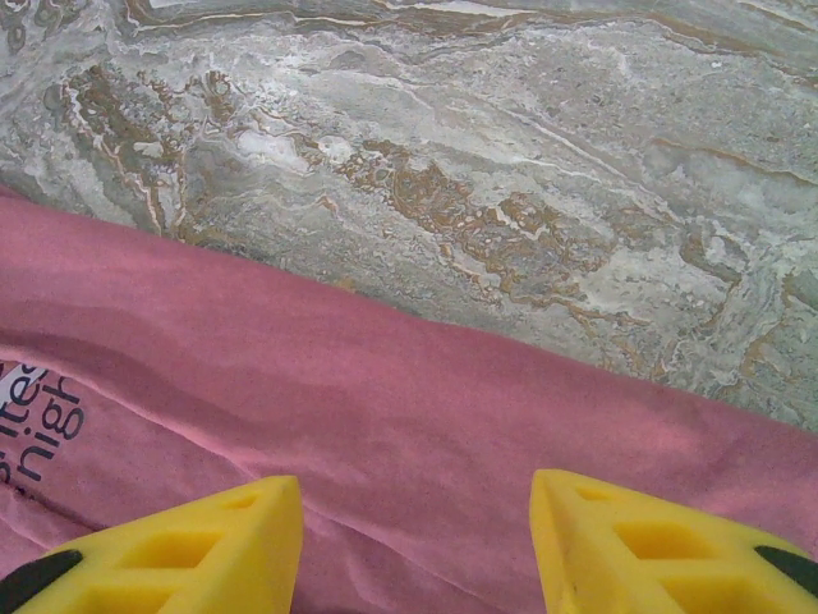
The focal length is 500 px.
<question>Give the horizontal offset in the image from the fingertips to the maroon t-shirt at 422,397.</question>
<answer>It's 0.4cm to the right.</answer>
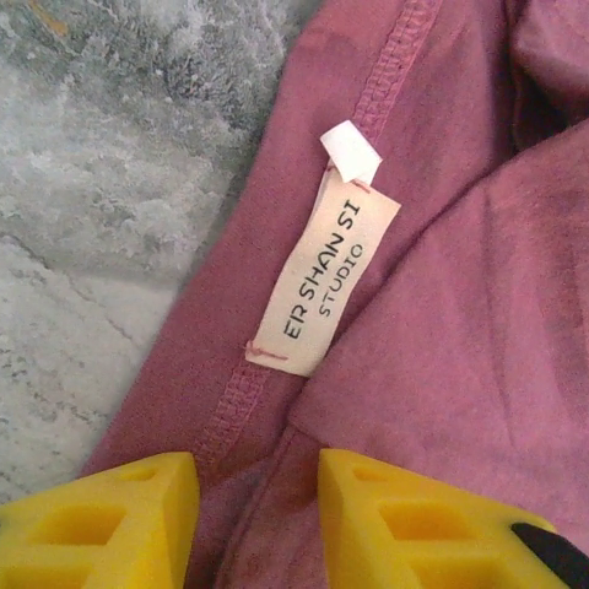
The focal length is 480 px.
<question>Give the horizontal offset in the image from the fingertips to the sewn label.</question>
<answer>It's 1.4cm to the right.</answer>
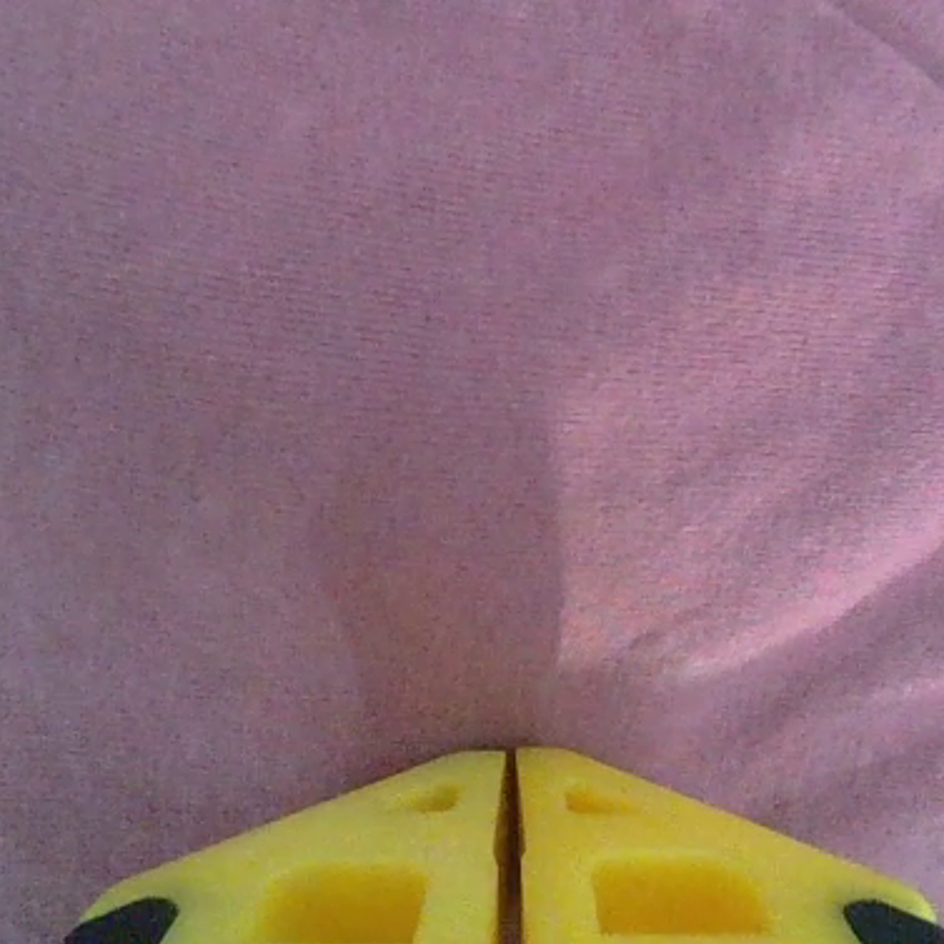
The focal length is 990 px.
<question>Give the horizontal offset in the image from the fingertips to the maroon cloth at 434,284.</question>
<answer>It's 0.7cm to the left.</answer>
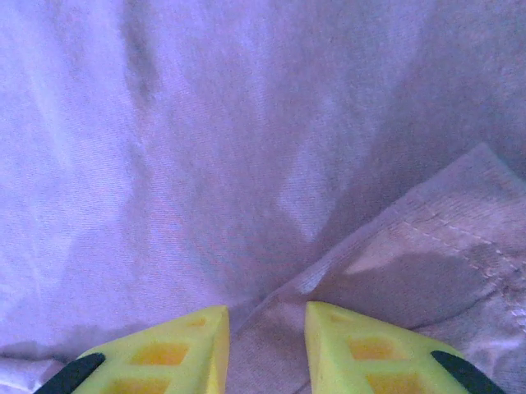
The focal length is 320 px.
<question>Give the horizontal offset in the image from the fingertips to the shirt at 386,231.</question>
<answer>It's 3.0cm to the right.</answer>
